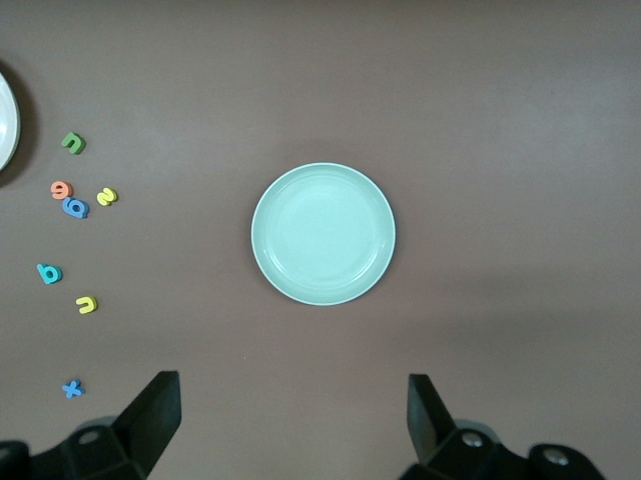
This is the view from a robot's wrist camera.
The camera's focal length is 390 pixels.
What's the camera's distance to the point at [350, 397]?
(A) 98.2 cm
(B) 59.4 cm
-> B
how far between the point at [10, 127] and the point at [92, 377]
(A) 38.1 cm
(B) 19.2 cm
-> A
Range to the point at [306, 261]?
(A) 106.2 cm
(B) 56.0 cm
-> B
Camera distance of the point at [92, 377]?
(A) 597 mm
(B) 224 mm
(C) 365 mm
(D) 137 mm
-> A
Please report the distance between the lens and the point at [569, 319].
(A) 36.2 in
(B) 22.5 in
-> B
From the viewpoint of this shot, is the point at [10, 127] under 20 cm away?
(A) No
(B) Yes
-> A
